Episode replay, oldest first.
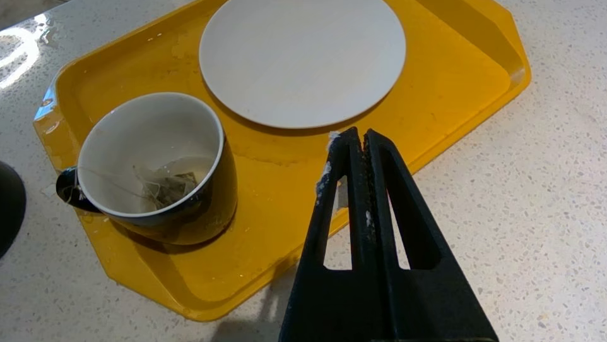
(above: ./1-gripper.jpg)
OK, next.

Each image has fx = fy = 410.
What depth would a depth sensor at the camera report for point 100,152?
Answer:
about 283 mm
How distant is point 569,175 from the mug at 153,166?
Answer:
about 342 mm
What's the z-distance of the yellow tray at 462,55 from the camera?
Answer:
about 410 mm
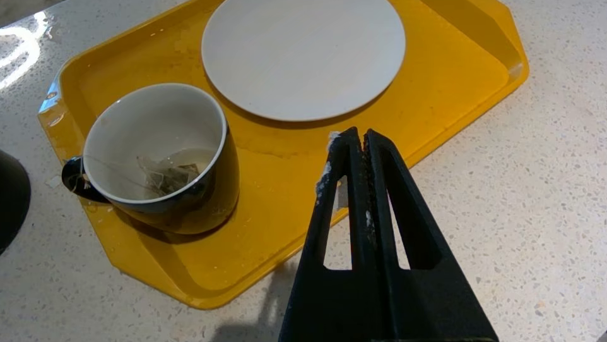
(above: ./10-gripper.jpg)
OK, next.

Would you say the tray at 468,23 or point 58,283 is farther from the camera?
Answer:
the tray at 468,23
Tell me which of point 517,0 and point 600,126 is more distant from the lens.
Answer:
point 517,0
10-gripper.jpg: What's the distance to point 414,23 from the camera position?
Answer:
about 437 mm
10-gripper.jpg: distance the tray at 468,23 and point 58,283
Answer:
about 440 mm
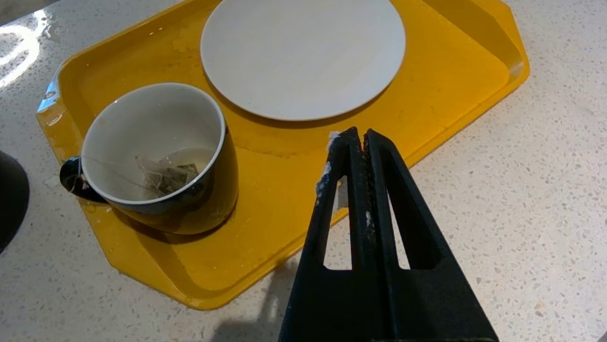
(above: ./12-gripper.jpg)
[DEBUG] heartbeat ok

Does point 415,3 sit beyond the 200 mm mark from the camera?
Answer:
yes
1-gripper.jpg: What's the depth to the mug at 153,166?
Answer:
about 325 mm
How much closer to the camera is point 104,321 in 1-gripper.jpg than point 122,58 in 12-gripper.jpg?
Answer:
123 mm
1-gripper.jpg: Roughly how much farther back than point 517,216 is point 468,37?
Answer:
about 90 mm
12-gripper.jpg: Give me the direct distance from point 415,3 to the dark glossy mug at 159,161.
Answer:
about 319 mm
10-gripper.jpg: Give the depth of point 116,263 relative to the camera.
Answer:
about 302 mm
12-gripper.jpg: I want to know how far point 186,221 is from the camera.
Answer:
about 282 mm
